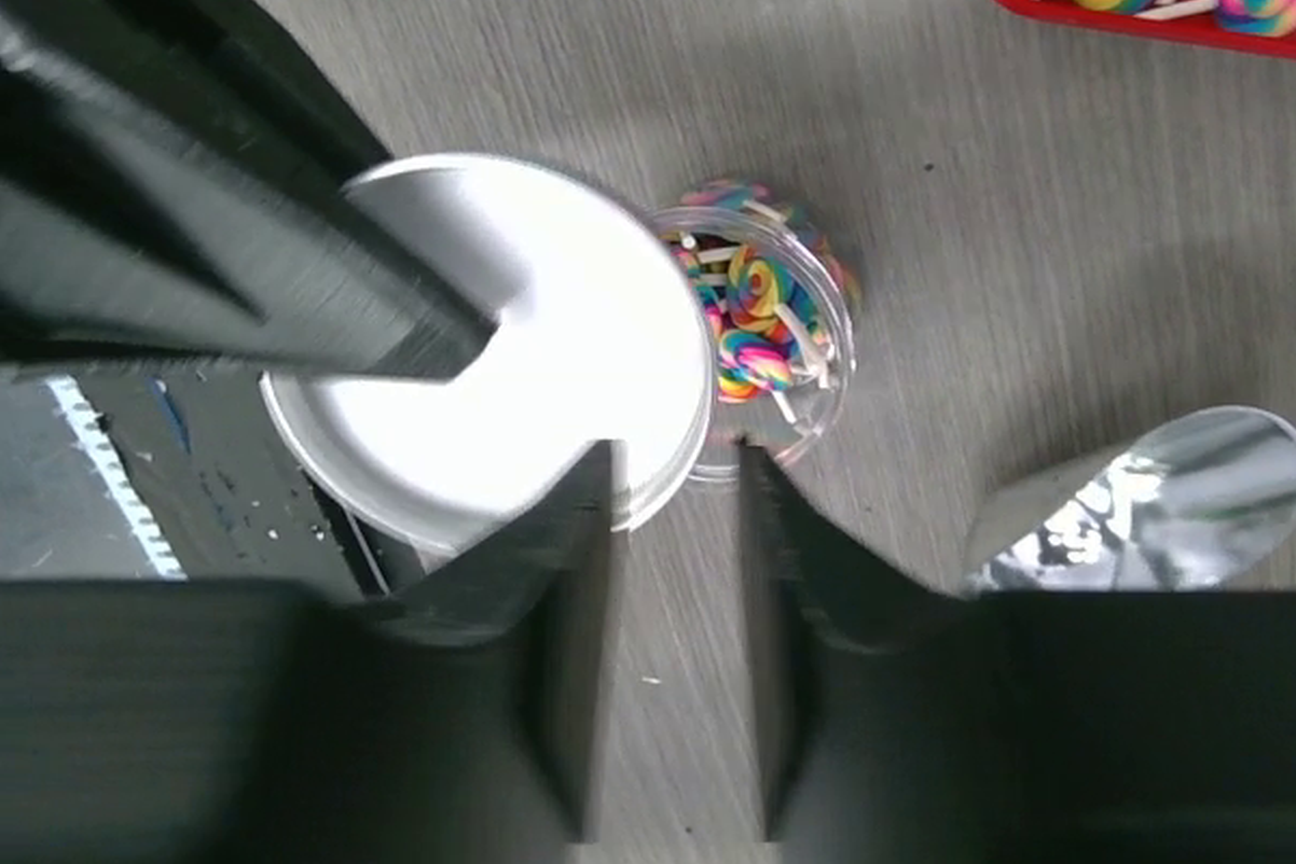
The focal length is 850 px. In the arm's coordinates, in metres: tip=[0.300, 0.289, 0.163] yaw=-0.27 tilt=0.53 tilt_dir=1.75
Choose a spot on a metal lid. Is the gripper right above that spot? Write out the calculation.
Metal lid: at (598, 354)
Spot straight below the gripper: (695, 424)
Error right in the image ≈ -0.019 m
Error up in the image ≈ 0.013 m
Image right, in the arm's axes = (cos(yaw), sin(yaw)) = (cos(-0.27), sin(-0.27)) = (0.964, -0.267)
Image up, in the arm's axes = (-sin(yaw), cos(yaw)) = (0.267, 0.964)
Move = error right · image right + error up · image up = -0.019 · (0.964, -0.267) + 0.013 · (0.267, 0.964) = (-0.015, 0.018) m
Goal = tip + move = (0.300, 0.289) + (-0.015, 0.018) = (0.285, 0.307) m
Distance to move = √((-0.015)² + 0.018²) = 0.023 m
Lined up (within 0.02 m)? 0.023 ≥ 0.02, so no
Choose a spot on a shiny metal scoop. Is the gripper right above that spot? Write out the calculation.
Shiny metal scoop: at (1221, 520)
Spot straight below the gripper: (695, 424)
Error right in the image ≈ 0.127 m
Error up in the image ≈ -0.053 m
Image right, in the arm's axes = (cos(yaw), sin(yaw)) = (cos(-0.27), sin(-0.27)) = (0.964, -0.267)
Image up, in the arm's axes = (-sin(yaw), cos(yaw)) = (0.267, 0.964)
Move = error right · image right + error up · image up = 0.127 · (0.964, -0.267) + (-0.053) · (0.267, 0.964) = (0.108, -0.085) m
Goal = tip + move = (0.300, 0.289) + (0.108, -0.085) = (0.408, 0.204) m
Distance to move = √(0.108² + (-0.085)²) = 0.137 m
Lined up (within 0.02 m)? 0.137 ≥ 0.02, so no
